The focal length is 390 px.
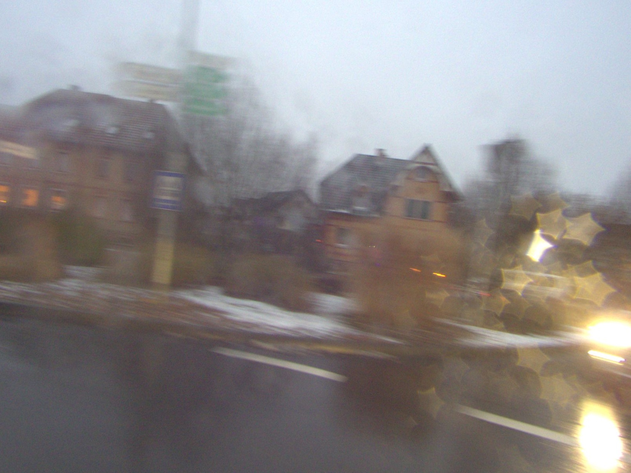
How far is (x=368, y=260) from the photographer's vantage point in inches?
297

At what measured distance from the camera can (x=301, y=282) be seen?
8.63 meters

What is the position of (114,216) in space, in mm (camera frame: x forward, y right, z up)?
(30548, -15978, 1519)

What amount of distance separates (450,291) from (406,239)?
1409 millimetres

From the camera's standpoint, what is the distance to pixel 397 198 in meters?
30.6

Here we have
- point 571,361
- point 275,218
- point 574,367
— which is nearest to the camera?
point 574,367

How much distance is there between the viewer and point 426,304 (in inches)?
290

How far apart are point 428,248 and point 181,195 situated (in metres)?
4.59

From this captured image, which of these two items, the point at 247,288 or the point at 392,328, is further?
the point at 247,288

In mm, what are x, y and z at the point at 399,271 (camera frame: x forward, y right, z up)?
(7139, 1526, -621)

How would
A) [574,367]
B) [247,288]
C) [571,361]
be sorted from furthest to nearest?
[247,288], [571,361], [574,367]

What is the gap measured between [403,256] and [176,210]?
409 centimetres

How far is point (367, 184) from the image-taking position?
30251mm

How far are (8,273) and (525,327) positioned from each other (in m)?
10.5

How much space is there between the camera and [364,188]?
100ft

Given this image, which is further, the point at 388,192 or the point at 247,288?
the point at 388,192

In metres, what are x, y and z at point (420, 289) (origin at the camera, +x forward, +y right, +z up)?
(7.22, 1.94, -0.95)

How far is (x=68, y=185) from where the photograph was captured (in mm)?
30370

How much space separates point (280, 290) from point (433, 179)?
25138 mm

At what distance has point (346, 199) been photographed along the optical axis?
31.0 metres

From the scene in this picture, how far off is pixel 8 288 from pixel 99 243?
257 inches

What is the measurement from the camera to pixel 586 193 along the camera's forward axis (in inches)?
1149
